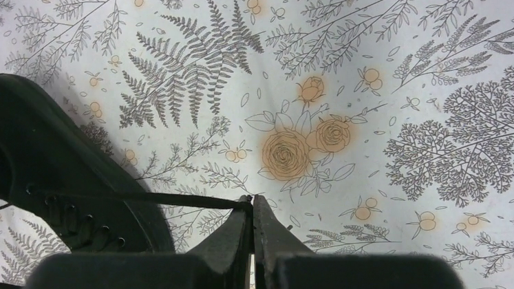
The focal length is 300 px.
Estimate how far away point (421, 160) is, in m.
0.221
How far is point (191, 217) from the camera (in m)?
0.283
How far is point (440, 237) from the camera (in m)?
0.226
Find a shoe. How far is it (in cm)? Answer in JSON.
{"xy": [42, 162], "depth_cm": 26.3}
